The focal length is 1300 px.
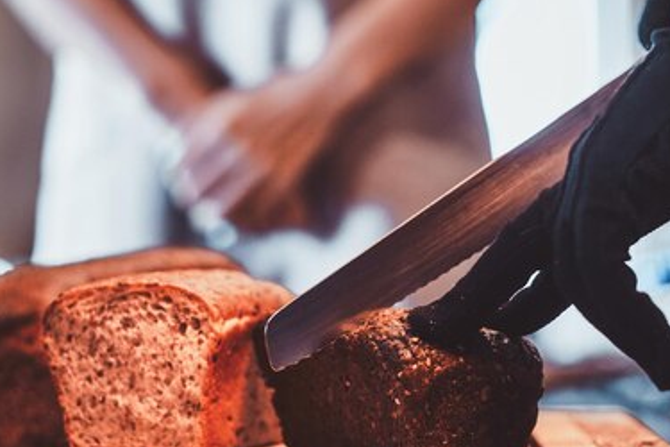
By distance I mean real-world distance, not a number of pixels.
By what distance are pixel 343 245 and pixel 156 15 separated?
55 centimetres

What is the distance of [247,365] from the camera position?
1.03m

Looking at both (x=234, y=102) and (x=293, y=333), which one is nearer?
(x=293, y=333)

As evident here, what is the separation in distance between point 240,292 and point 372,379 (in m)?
0.15

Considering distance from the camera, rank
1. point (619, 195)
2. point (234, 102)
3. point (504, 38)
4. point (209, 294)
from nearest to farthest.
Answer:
point (619, 195)
point (209, 294)
point (234, 102)
point (504, 38)

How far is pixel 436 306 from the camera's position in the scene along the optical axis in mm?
916

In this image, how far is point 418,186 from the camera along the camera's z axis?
235 cm

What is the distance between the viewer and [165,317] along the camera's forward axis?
97 centimetres

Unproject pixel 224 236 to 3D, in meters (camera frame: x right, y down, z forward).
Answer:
(-0.20, 0.02, 2.39)

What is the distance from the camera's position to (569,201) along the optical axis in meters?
0.81

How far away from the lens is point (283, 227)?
242 cm

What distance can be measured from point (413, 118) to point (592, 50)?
4.87 feet

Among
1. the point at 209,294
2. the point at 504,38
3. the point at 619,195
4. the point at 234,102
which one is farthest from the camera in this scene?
the point at 504,38

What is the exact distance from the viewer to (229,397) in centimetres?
100

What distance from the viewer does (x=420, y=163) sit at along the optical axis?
93.8 inches

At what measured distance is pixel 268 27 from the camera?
2.44 meters

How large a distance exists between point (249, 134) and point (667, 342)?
62.4 inches

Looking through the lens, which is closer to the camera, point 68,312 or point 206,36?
point 68,312

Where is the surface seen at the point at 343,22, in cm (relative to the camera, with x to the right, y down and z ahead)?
(2, -35, 227)

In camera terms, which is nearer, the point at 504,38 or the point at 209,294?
the point at 209,294

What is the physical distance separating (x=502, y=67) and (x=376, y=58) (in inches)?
28.2

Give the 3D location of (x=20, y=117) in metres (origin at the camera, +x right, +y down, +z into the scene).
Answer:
(-0.71, -0.24, 2.91)

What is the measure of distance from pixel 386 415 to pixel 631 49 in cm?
307
